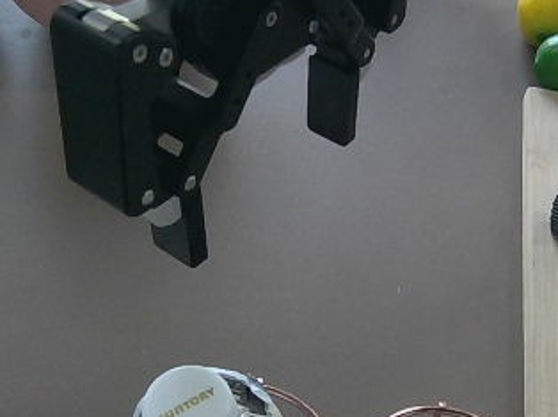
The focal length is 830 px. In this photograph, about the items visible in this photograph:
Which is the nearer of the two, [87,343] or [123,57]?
[123,57]

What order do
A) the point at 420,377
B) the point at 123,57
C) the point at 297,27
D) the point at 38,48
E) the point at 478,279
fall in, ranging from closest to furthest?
1. the point at 123,57
2. the point at 297,27
3. the point at 420,377
4. the point at 478,279
5. the point at 38,48

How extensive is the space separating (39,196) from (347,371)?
260 millimetres

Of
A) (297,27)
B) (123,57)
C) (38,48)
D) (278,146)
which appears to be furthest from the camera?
(38,48)

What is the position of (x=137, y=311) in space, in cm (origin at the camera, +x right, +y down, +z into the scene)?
(-9.4, 6.9, 55.9)

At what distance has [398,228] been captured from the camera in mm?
611

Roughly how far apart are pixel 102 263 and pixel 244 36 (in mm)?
353

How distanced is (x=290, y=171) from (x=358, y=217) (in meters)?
0.066

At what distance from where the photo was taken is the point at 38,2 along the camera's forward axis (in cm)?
65.0

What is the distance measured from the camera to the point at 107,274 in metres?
0.577

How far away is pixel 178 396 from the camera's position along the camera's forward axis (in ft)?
1.031

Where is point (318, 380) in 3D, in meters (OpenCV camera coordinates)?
(0.026, 0.112, 0.531)

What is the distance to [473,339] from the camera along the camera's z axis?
0.552 metres

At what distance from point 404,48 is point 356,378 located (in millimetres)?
332

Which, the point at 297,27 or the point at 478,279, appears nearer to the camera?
the point at 297,27

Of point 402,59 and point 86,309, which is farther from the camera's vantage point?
point 402,59

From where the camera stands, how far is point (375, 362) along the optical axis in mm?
539

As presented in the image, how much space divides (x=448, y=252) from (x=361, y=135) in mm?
129

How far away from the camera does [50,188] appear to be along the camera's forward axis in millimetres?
623

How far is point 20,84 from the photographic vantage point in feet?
2.259

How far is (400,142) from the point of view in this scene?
664 millimetres

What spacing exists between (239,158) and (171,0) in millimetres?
396

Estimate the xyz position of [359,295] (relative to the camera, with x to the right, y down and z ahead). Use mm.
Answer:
(56, 61, 572)
